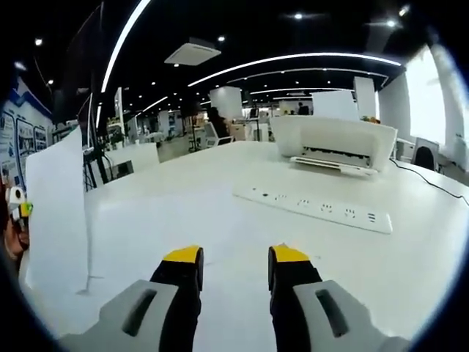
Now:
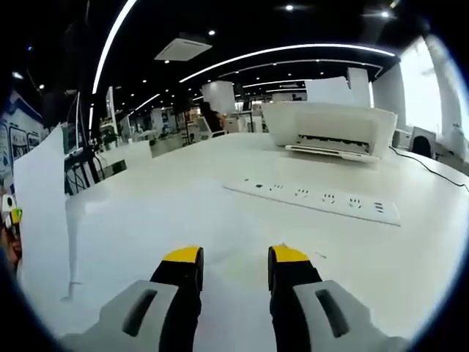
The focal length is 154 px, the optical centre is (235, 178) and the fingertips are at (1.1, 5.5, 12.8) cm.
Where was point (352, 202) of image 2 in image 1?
[348, 212]
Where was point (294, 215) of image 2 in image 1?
[294, 222]
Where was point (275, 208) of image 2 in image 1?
[275, 215]
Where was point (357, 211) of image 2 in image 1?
[351, 220]
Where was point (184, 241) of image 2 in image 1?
[188, 241]
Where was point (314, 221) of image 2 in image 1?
[312, 228]
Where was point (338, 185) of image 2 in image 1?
[337, 196]
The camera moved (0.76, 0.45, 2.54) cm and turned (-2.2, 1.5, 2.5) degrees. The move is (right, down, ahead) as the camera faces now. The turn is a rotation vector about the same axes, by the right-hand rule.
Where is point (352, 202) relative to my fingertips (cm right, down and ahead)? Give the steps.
In image 1: (348, 212)
Lens distortion: too large to triangulate
Depth ≈ 17.3 cm
Right of the camera ≈ 17.0 cm
Down from the camera ≈ 3.5 cm
From the fingertips = (right, down, depth) - fingertips = (17.0, 3.5, 17.3) - (1.1, 5.5, 12.8) = (15.9, -2.0, 4.5) cm
Between the fingers? no
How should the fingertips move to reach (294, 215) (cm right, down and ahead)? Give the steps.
In image 1: (294, 222)
Lens distortion: small
Corrected for the turn = (294, 222) rotated by (2.2, -1.5, -2.5) degrees = (291, 213)
Shift in x = 291 - 294 = -3 px, too small to triangulate
Depth ≈ 17.4 cm
Right of the camera ≈ 7.2 cm
Down from the camera ≈ 4.6 cm
From the fingertips = (right, down, depth) - fingertips = (7.2, 4.6, 17.4) - (1.1, 5.5, 12.8) = (6.1, -0.9, 4.6) cm
Between the fingers? no
